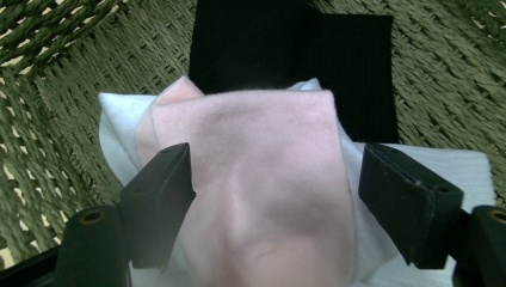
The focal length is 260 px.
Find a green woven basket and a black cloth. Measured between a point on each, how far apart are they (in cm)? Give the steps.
Green woven basket: at (82, 47), depth ≈ 18.0 cm
Black cloth: at (269, 44), depth ≈ 13.8 cm
Offset across the image ≈ 12.8 cm
Depth offset = 18.0 - 13.8 = 4.2 cm
Total distance = √(offset across the image² + depth offset²) = √(12.8² + 4.2²) = 13.5 cm
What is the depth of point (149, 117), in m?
0.13
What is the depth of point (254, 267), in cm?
11.4
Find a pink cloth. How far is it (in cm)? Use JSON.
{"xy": [267, 232], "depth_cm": 11.5}
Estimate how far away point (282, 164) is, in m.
0.12
